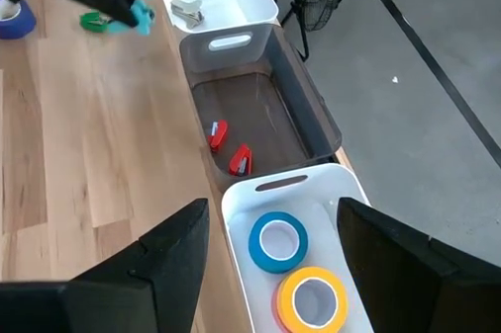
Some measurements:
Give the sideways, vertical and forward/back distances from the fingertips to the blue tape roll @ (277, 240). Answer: Right by 0.023 m / down by 0.151 m / forward by 0.194 m
